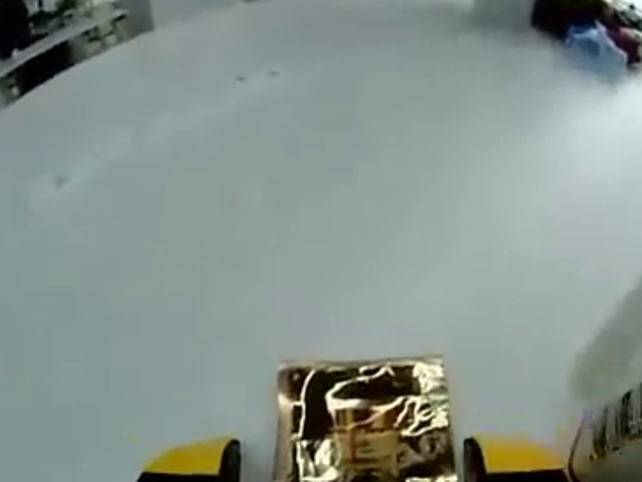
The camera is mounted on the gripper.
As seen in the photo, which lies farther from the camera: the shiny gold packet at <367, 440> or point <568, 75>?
Point <568, 75>
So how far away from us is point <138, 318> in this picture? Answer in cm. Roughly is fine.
17 centimeters
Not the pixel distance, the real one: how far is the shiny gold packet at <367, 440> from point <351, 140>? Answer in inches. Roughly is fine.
8 inches
